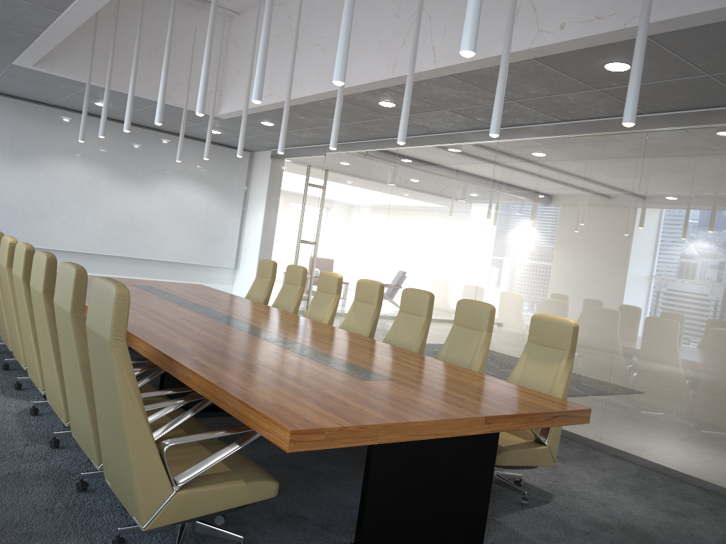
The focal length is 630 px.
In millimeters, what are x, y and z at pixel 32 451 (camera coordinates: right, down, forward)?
(-2313, 1257, 4397)

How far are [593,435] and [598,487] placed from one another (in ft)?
4.47

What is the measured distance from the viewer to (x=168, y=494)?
2.98 meters

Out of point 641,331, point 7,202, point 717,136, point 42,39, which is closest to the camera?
point 717,136

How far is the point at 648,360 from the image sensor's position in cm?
622

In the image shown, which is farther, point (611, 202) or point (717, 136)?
point (611, 202)

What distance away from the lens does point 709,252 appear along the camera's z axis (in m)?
5.86

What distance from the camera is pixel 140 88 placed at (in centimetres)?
899

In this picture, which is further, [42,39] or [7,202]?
[7,202]

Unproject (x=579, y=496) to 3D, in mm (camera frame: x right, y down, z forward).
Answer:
(1742, 1805, 5057)

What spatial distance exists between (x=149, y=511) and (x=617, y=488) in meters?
4.08

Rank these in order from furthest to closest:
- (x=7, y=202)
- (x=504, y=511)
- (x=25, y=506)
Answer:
(x=7, y=202) > (x=504, y=511) > (x=25, y=506)

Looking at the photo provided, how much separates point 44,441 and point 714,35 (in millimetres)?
5541

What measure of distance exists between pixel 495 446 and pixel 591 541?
107cm

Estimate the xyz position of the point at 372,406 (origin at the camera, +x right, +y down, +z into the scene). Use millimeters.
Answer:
(51, 719, 3363)

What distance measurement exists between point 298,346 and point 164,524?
2103mm

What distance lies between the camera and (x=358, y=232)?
1022 cm

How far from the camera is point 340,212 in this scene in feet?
35.0

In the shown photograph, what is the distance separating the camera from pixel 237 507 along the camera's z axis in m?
3.25

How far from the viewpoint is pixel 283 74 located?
26.9 ft

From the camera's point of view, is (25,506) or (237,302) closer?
(25,506)

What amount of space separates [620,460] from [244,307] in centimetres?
428

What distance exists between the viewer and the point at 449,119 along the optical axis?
7894 millimetres
